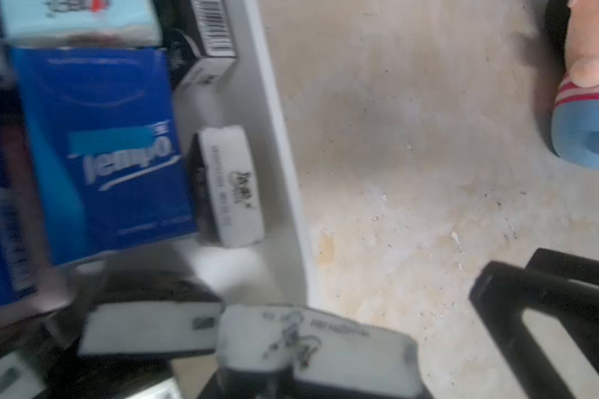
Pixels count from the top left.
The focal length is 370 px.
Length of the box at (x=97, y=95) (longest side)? 7.2 cm
